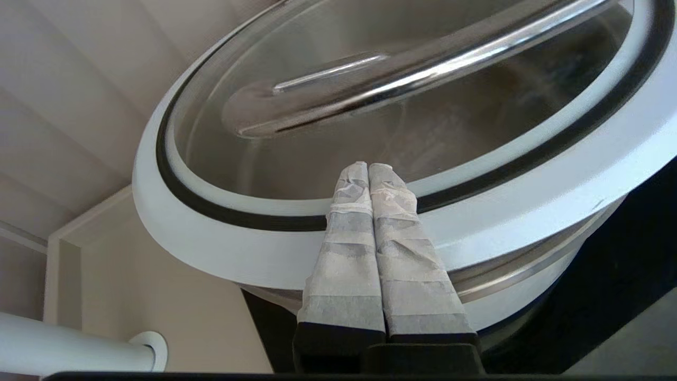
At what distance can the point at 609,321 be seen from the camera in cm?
22.5

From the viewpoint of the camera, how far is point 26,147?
36.4cm

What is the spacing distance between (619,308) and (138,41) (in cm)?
47.8

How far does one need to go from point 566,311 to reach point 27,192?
1.795ft

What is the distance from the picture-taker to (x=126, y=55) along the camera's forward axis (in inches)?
14.02

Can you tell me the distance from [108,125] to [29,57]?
9.1 centimetres

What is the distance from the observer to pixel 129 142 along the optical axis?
41.4cm

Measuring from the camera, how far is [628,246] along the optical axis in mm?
245

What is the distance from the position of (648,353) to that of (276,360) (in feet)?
0.826

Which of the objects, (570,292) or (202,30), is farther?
(202,30)

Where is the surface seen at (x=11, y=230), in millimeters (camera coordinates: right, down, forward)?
(-390, 43, 405)

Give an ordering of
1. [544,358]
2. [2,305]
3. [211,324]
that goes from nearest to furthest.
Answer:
[544,358] → [211,324] → [2,305]

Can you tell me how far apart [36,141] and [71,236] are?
11.8 centimetres

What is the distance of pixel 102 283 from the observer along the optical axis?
1.238 ft

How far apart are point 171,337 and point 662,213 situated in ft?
1.348

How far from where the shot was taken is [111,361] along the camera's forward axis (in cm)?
26.8

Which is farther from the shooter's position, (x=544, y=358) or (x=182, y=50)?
(x=182, y=50)

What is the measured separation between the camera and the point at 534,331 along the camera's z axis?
233 mm

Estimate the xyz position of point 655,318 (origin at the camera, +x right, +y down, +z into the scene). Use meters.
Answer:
(0.205, 0.081, 0.220)

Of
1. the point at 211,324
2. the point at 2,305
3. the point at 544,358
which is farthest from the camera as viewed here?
the point at 2,305

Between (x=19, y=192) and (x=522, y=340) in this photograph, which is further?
(x=19, y=192)

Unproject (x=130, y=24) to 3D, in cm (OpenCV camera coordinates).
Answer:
(-20.8, -16.9, 34.0)

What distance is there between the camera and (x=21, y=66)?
1.045ft
